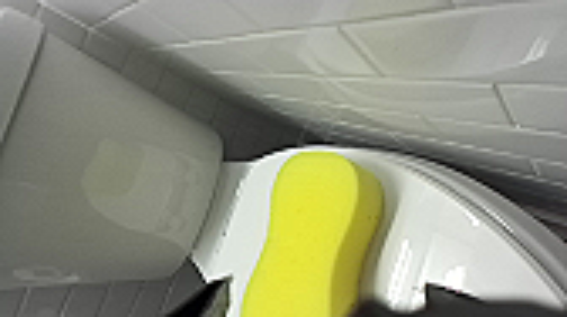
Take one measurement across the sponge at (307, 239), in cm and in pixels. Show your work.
Actual size ≈ 10.6 cm
Edge pixels: (269, 229), (363, 255)
Size in the image = √((363 - 269)² + (255 - 229)²) = 98 px
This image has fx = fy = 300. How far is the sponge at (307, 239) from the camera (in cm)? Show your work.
Distance from the camera = focal length × actual size / size in the image = 300 × 10.6 / 98 = 32.4 cm
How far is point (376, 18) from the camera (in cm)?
18.4
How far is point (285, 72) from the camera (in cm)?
35.5
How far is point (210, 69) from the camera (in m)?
0.489
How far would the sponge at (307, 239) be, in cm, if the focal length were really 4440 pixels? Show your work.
Distance from the camera = focal length × actual size / size in the image = 4440 × 10.6 / 98 = 480.2 cm
